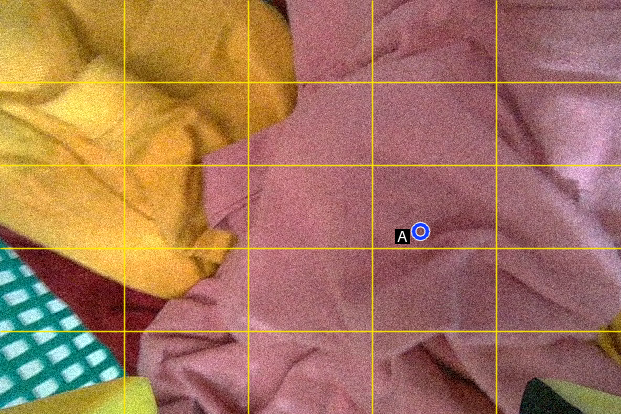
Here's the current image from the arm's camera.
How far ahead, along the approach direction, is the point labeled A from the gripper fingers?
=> Moving straight along its axis, the tool tip reaches the level of the point labeled A after 3.7 cm.
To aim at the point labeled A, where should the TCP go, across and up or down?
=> For the TCP to aim directly at the point labeled A, the required in-plane correction is 2.2 cm right and 2.6 cm up.
